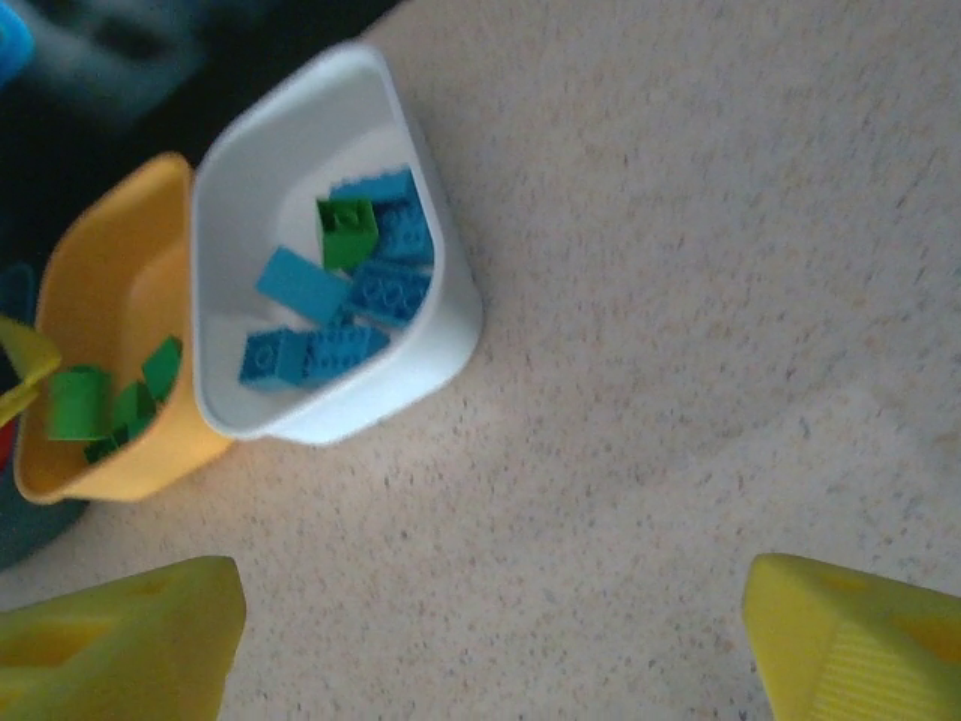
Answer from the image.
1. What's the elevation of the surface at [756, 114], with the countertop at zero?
About 0.0 cm.
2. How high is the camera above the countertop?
About 25.8 cm.
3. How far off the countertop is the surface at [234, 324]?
About 3.8 cm.
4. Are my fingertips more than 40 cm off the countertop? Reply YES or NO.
NO.
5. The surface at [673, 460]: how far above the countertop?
About 0.0 cm.
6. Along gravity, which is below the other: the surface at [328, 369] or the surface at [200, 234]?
The surface at [328, 369].
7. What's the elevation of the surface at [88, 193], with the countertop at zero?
About 4.6 cm.
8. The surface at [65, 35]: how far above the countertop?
About 13.2 cm.
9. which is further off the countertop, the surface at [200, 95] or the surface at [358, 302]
The surface at [200, 95].
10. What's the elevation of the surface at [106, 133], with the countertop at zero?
About 7.0 cm.
